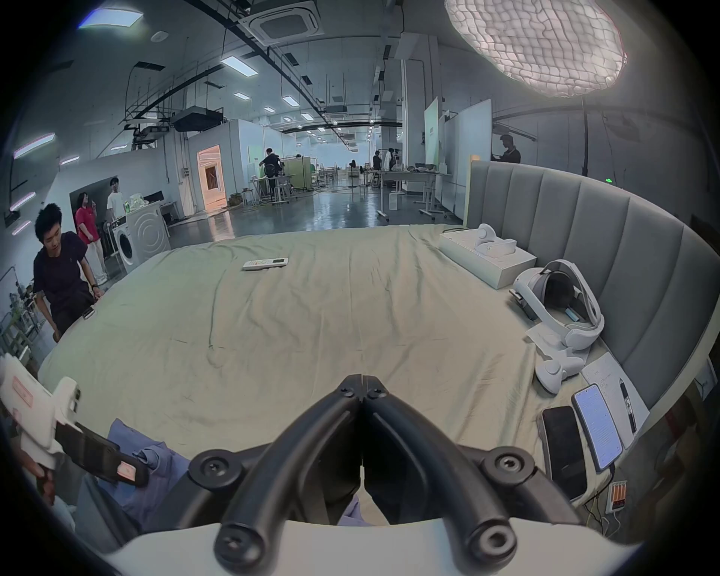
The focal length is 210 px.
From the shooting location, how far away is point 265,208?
477.9 centimetres

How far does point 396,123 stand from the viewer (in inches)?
213.98

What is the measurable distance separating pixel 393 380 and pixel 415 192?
6.09 metres

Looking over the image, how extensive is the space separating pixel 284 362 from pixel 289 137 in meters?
7.58

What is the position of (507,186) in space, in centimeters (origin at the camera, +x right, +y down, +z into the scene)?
(55.7, -38.5, 62.5)

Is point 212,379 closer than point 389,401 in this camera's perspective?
No

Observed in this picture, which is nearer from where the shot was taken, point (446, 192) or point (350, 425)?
point (350, 425)

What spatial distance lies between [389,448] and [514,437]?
0.913ft

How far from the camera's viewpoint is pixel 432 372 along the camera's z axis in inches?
12.38

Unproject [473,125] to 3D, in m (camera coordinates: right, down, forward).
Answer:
(1.566, -2.264, 2.118)

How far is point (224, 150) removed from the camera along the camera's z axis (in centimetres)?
506.1

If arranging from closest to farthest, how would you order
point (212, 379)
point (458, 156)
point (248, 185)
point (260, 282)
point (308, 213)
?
point (212, 379) → point (260, 282) → point (458, 156) → point (308, 213) → point (248, 185)

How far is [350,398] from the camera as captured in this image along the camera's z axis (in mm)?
81

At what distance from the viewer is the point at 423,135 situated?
4.66 m

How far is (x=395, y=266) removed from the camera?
0.64 meters

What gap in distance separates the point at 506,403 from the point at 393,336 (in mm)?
231

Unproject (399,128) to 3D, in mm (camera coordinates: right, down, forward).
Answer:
(1251, -5137, 5534)

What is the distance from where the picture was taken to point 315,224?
10.250 ft

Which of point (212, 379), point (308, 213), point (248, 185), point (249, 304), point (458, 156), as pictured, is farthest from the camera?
point (248, 185)

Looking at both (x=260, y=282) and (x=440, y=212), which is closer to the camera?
(x=260, y=282)

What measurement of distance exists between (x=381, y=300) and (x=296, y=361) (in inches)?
9.26

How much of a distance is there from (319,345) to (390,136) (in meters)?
7.24

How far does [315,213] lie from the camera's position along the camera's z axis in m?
3.86
